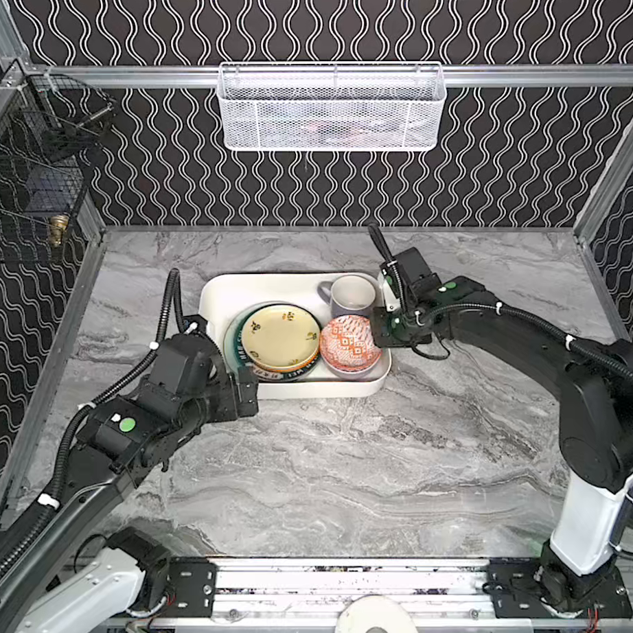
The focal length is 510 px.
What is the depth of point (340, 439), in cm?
91.0
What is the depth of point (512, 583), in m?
0.759
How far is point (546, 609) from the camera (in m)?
0.740
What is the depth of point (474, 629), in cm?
74.2
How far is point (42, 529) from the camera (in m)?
0.449
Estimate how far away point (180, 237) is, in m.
1.215
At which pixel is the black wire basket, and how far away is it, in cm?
(18, 198), 95.6 cm
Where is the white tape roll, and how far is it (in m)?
(357, 615), 0.734 m
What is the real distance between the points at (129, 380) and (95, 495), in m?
0.136
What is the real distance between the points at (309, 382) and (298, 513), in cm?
22.7
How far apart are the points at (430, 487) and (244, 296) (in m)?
0.513
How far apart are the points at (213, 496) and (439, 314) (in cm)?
49.2
